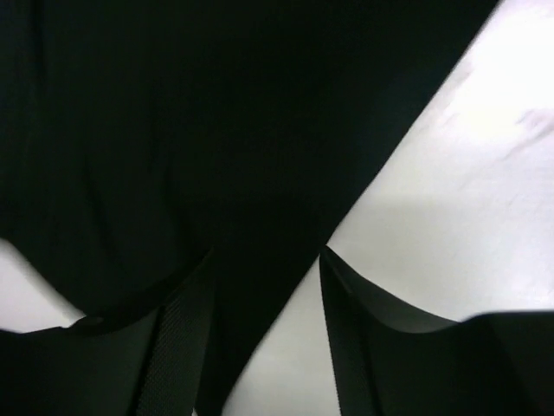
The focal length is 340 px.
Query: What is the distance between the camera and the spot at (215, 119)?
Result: 229 millimeters
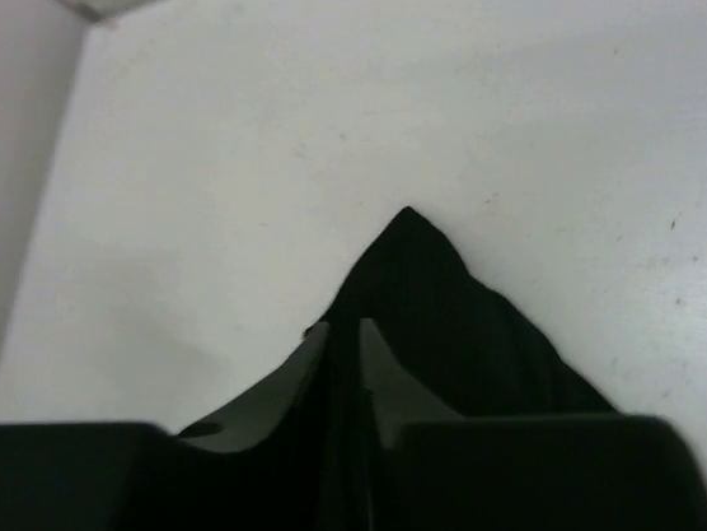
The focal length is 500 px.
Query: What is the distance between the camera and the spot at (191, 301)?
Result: 442 millimeters
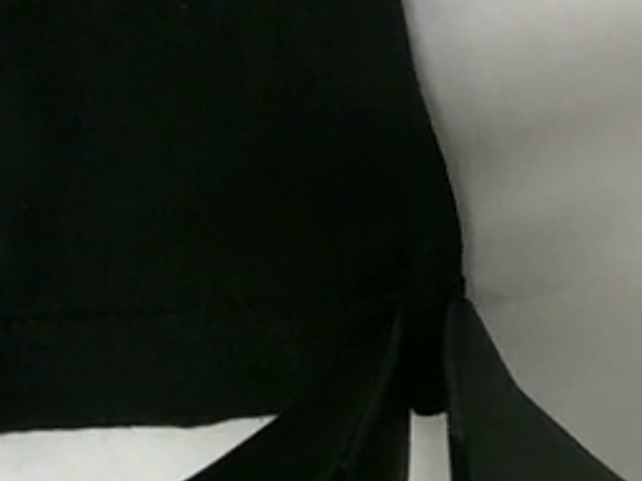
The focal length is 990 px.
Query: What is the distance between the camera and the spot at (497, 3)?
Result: 130 millimeters
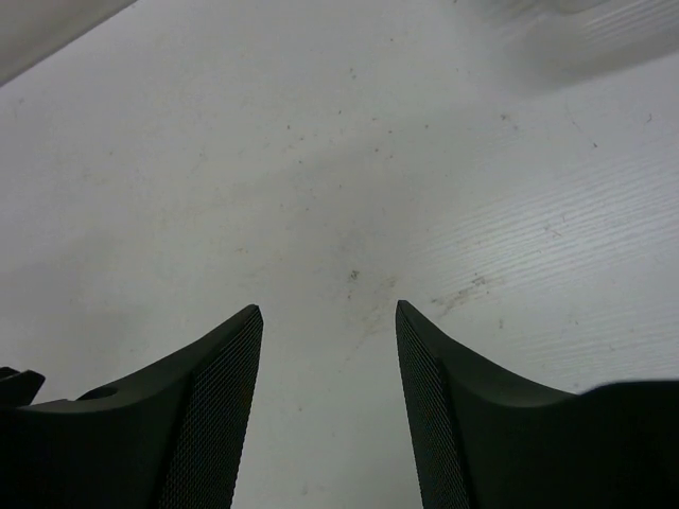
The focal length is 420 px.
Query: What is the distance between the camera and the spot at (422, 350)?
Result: 103 millimeters
